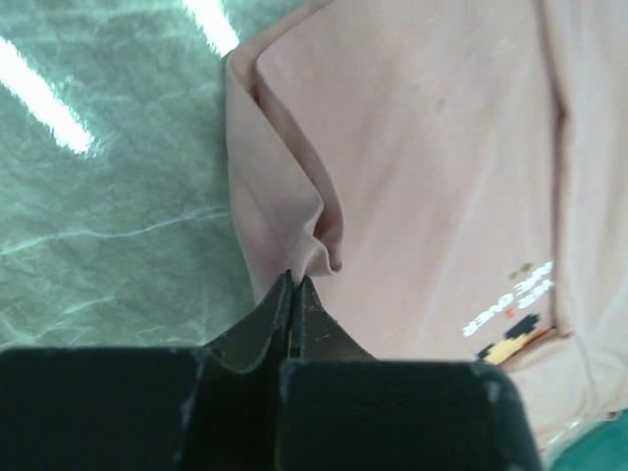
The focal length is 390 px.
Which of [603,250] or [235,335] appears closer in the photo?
[235,335]

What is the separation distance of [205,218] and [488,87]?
0.20 m

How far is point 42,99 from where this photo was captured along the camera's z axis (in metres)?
0.17

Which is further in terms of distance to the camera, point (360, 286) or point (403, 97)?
point (360, 286)

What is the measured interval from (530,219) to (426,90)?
0.16 m

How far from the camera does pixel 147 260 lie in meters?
0.22

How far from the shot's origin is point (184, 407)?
3.3 cm

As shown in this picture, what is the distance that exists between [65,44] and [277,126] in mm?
103

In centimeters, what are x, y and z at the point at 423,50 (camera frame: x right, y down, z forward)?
(6.5, -11.0, 22.3)

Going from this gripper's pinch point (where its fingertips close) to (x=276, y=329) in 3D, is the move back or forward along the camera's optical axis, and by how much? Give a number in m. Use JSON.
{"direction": "back", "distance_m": 0.058}

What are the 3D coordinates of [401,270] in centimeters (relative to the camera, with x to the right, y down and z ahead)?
(6.7, 2.4, 28.8)

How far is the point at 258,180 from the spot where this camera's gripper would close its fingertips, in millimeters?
52

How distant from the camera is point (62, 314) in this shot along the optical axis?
0.22 metres

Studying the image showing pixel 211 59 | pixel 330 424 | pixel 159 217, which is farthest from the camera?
pixel 159 217

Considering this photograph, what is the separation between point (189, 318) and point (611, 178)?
36.4cm

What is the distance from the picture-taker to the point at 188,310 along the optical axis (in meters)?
0.24

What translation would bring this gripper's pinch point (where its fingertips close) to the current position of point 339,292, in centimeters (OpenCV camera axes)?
(2.5, 2.2, 12.8)

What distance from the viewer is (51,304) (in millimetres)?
212

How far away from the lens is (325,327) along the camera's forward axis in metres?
0.09

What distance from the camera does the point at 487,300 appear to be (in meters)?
0.34

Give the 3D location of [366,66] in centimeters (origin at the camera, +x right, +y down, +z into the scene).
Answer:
(3.0, -9.7, 21.5)

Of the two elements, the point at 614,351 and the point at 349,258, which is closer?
the point at 349,258

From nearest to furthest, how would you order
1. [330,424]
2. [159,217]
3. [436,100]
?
[330,424]
[159,217]
[436,100]

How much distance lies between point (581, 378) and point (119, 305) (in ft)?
1.72

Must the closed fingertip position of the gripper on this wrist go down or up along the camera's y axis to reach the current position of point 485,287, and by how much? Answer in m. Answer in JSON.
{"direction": "down", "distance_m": 0.026}

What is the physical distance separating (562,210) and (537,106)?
0.10 metres

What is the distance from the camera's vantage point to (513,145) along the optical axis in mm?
277
